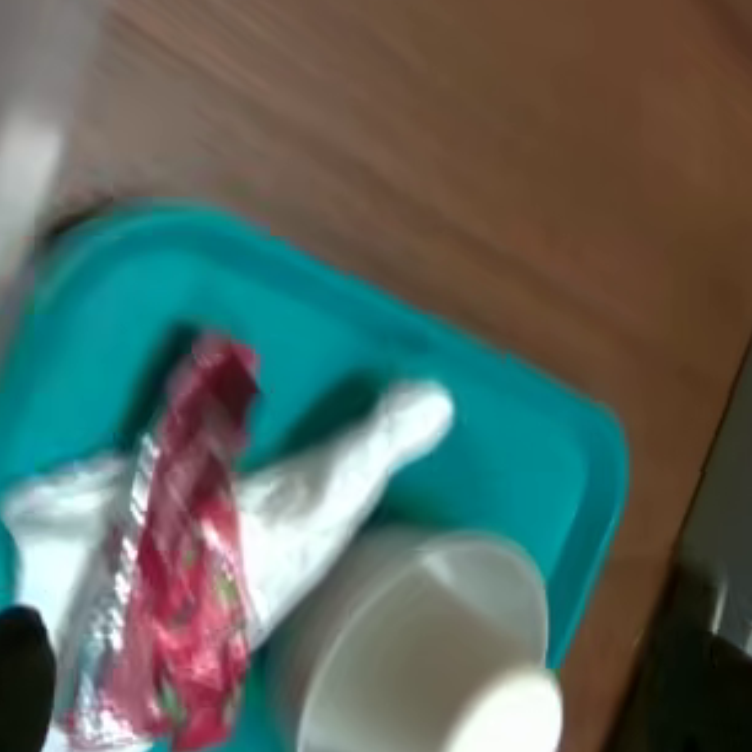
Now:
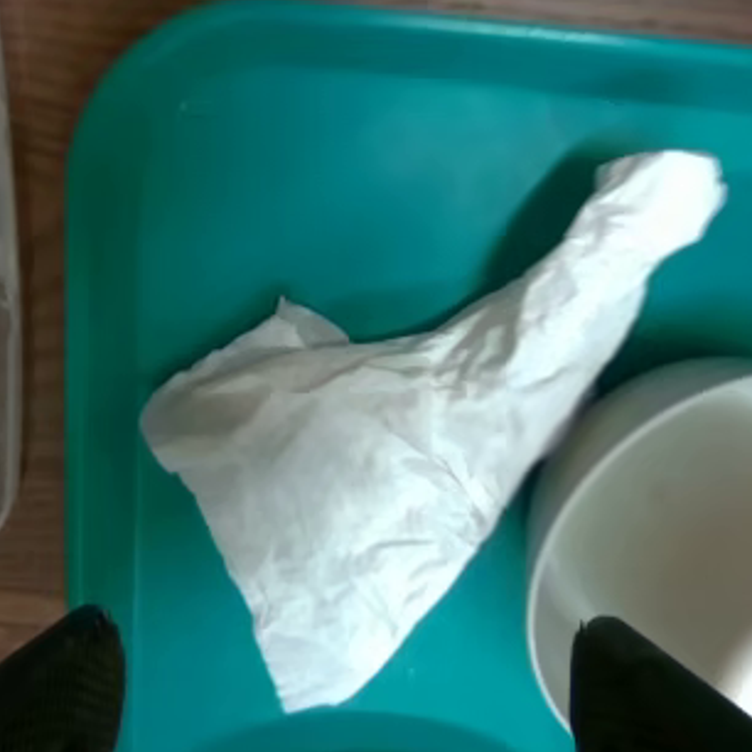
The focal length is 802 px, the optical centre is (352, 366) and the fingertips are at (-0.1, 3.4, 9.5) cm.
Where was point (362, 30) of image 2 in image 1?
[263, 255]
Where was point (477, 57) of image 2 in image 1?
[320, 293]
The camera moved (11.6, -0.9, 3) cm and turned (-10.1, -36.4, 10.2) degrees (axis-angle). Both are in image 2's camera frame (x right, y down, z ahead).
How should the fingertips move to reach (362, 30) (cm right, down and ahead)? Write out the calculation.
In image 1: (263, 255)
Lens distortion: small
With the camera's turn undone = (263, 255) rotated by (10.1, 36.4, -10.2) degrees = (784, 43)
Parallax in x = 784 - 362 = 422 px
Pixels from centre = 784 - 352 = 432 px
Depth = (focal length × move right - pixels from centre × move ahead) / parallax = (802 × 11.6 - 432 × 3) / 422 = (9303.2 - 1296) / 422 = 8007.2 / 422 = 19.0 cm
Right of the camera = (x - centre x) × depth / focal length = (362 - 352) × 19.0 / 802 = 0.2 cm
Down from the camera = (y - centre y) × depth / focal length = (30 - 366) × 19.0 / 802 = -8.0 cm
Offset = (right, down, depth) - fingertips = (0.2, -8.0, 19.0) - (-0.1, 3.4, 9.5) = (0.3, -11.4, 9.5) cm
Between the fingers? no
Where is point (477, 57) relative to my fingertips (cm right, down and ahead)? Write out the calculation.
In image 1: (320, 293)
Lens distortion: small
With the camera's turn undone = (320, 293) rotated by (10.1, 36.4, -10.2) degrees = (871, 66)
Parallax in x = 871 - 477 = 394 px
Pixels from centre = 871 - 352 = 519 px
Depth = (focal length × move right - pixels from centre × move ahead) / parallax = (802 × 11.6 - 519 × 3) / 394 = (9303.2 - 1557) / 394 = 7746.2 / 394 = 19.7 cm
Right of the camera = (x - centre x) × depth / focal length = (477 - 352) × 19.7 / 802 = 3.1 cm
Down from the camera = (y - centre y) × depth / focal length = (57 - 366) × 19.7 / 802 = -7.6 cm
Offset = (right, down, depth) - fingertips = (3.1, -7.6, 19.7) - (-0.1, 3.4, 9.5) = (3.2, -11.0, 10.2) cm
Between the fingers? no
